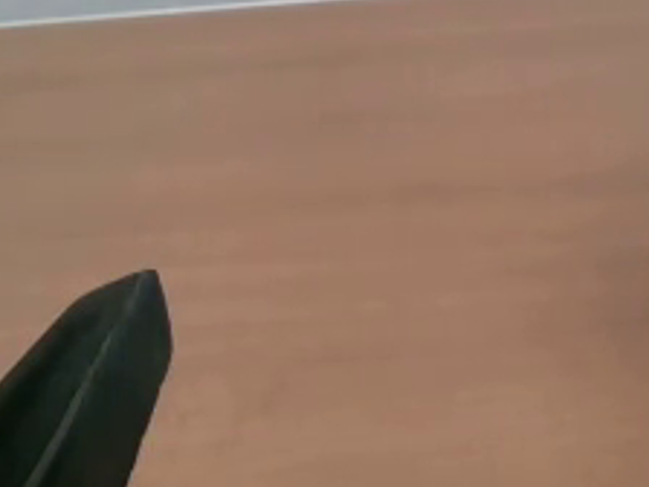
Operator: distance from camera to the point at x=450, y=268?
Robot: roughly 50.8 centimeters
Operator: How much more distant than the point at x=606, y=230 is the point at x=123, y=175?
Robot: roughly 11.2 centimeters
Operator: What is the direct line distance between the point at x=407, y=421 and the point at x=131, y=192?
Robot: roughly 27.1 centimeters
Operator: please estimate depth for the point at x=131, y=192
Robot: roughly 61.2 centimeters
